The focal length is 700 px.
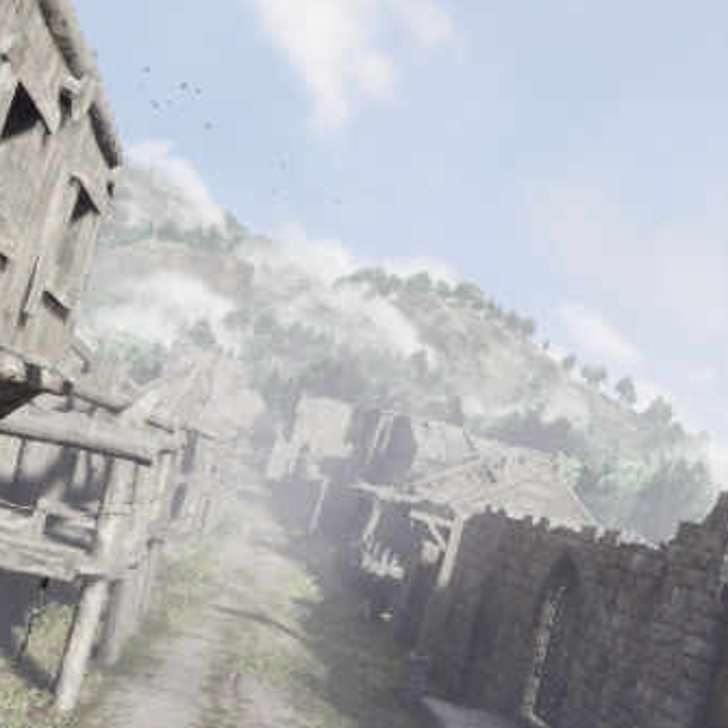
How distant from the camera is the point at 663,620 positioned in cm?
1184

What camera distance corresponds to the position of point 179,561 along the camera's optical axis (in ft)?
90.0

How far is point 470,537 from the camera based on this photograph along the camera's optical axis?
2163cm

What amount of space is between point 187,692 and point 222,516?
37.1m

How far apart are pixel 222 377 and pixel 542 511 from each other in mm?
32829

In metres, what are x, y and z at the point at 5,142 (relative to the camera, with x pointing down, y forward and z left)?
(-1.83, 6.26, 2.97)

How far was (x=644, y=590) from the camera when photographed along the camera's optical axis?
1305 cm

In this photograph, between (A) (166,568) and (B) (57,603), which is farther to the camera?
(A) (166,568)

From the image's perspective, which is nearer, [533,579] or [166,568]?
[533,579]

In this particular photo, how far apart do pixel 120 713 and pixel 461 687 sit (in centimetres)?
992

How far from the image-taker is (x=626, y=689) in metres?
12.6

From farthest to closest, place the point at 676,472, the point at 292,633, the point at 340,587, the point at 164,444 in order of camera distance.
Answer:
1. the point at 676,472
2. the point at 340,587
3. the point at 292,633
4. the point at 164,444

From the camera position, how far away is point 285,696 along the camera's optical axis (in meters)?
15.0

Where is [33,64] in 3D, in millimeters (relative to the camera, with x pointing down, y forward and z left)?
(-2324, 5845, 2547)

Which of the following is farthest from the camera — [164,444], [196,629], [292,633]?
[292,633]

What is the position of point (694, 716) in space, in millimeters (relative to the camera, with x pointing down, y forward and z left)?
(5778, 10635, -5419)

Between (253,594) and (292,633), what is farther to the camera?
(253,594)

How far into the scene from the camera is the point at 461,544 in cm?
2209

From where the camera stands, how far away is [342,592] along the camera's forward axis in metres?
31.9

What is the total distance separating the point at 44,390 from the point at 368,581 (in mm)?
29866

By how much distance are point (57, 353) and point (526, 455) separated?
226 feet

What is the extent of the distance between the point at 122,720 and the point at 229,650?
218 inches

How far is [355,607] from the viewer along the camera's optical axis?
28.3 metres
